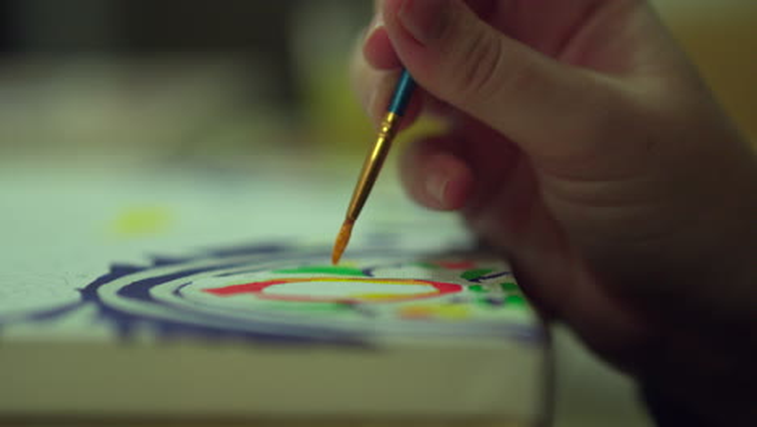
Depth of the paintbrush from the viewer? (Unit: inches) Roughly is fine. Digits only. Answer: 9
